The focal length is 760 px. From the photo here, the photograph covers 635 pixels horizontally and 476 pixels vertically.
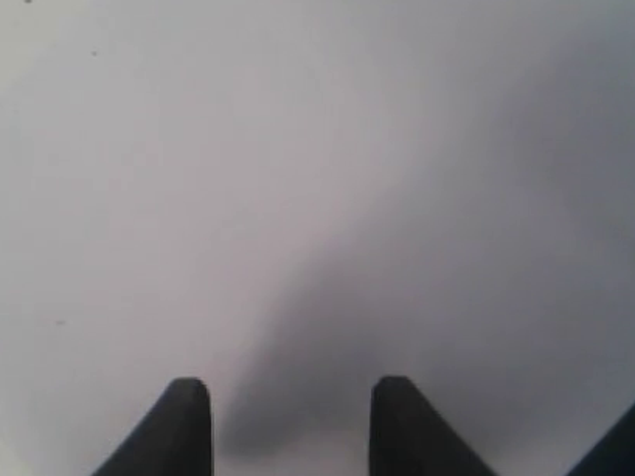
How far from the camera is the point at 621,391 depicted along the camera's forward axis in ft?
0.420

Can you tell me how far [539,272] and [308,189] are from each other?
4.1cm

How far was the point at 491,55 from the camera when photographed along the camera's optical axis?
13.5 cm

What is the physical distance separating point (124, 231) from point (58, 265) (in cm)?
1.3

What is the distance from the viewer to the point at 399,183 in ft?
0.437

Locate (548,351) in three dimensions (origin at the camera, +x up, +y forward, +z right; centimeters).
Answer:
(-1.9, 12.9, 3.8)

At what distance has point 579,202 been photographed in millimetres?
131

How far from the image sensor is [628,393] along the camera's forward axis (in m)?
0.128

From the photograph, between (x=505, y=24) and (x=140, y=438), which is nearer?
(x=140, y=438)

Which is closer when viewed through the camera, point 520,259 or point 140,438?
point 140,438

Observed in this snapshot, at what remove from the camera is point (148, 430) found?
9.7 cm

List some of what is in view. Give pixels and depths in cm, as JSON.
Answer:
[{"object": "paper sheet", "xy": [252, 124], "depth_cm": 13.6}]

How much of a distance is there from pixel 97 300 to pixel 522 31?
0.088 metres

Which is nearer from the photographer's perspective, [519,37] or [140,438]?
[140,438]

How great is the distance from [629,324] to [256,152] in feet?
0.225

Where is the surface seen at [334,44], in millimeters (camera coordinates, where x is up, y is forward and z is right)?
(35, 137, 3)

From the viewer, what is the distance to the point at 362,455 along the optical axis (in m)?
0.129

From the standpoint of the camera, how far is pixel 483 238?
0.131m
